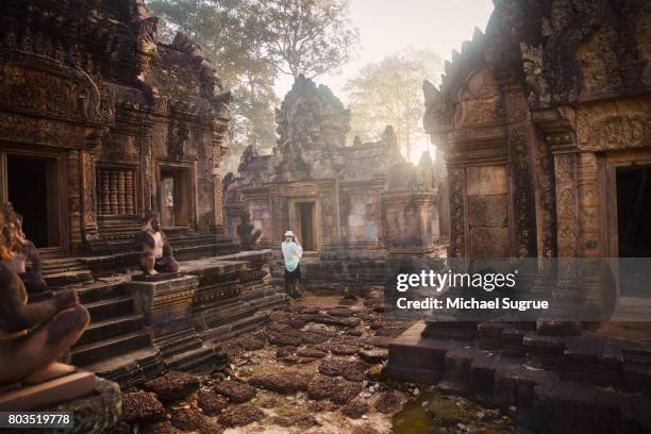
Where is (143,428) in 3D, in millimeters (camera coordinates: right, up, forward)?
(-1928, -2232, 4355)

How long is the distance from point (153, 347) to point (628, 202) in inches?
328

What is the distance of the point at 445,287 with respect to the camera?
7.19m

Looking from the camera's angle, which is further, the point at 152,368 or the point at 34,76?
the point at 34,76

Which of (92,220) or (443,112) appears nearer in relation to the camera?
(443,112)

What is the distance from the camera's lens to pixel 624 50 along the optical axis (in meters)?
4.54

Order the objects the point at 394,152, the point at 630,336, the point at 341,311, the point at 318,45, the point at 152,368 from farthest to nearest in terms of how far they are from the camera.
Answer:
the point at 318,45
the point at 394,152
the point at 341,311
the point at 152,368
the point at 630,336

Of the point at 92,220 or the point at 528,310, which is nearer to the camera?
the point at 528,310

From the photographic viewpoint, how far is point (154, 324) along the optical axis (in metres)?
5.95

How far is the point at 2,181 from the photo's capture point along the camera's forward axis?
20.5ft

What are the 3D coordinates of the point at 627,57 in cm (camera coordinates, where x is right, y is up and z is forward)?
(331, 175, 453)

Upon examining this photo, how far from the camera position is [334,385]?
5242mm

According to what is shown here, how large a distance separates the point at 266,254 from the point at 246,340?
283cm

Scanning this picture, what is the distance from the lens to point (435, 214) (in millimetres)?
16594

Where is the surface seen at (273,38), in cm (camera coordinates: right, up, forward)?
(-304, 1049, 2425)

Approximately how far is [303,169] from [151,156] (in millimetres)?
6211

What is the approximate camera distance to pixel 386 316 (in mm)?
8977

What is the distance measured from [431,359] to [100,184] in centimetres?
705

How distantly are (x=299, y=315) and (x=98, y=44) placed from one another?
686cm

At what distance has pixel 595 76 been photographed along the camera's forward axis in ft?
15.4

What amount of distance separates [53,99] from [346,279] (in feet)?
30.5

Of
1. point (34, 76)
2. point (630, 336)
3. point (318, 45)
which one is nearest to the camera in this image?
point (630, 336)

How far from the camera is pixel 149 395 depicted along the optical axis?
462 cm
